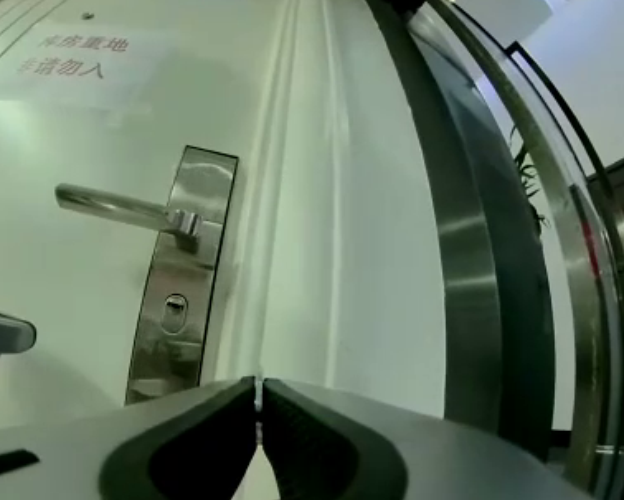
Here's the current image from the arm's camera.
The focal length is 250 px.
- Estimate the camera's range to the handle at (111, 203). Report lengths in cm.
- 16.0 cm.
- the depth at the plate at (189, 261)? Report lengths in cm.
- I'd say 22.9 cm.
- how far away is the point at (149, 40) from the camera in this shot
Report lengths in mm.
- Roughly 304 mm.
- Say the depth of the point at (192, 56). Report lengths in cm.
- Somewhere near 33.1 cm.
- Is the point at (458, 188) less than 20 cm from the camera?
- No.
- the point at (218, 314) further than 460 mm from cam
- No.
